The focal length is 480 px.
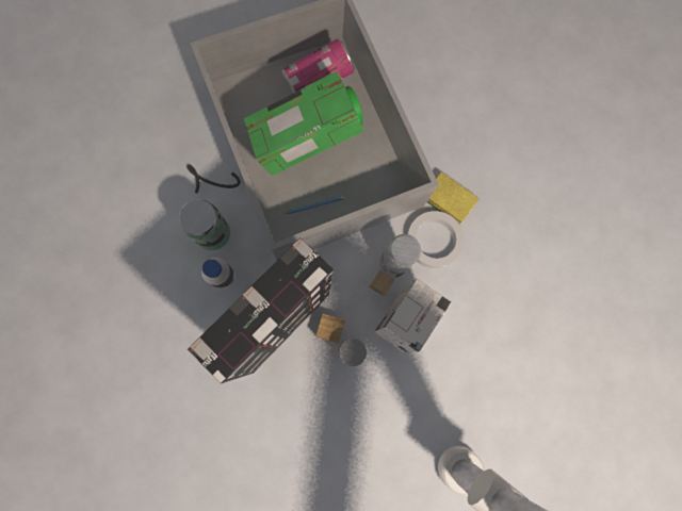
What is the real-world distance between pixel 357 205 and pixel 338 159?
10.1cm

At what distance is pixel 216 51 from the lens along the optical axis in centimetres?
88.1

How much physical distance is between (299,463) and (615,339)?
61.8cm

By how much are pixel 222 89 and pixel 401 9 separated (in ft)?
1.353

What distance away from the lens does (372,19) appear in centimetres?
100.6

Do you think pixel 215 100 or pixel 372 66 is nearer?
pixel 215 100

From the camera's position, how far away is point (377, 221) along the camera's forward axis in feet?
2.953

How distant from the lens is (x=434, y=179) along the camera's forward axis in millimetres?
815

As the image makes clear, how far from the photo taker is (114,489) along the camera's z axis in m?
0.811

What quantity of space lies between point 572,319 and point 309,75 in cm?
66.1

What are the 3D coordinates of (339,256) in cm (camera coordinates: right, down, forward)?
(-0.3, 0.1, 90.5)

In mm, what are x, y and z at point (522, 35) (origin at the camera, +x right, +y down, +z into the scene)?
(381, -462, 1014)

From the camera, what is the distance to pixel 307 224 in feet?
2.990

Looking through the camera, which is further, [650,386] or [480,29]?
[480,29]

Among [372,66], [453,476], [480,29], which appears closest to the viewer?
[453,476]

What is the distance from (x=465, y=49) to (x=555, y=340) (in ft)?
2.003

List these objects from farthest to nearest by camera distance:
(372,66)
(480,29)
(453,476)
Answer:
(480,29)
(372,66)
(453,476)

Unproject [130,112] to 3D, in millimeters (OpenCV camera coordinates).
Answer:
(-411, -280, 944)

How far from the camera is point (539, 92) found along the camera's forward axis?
3.246ft

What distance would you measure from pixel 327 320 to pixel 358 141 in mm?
361

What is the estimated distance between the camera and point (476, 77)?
0.990 meters

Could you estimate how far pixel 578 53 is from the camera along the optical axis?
1.011m
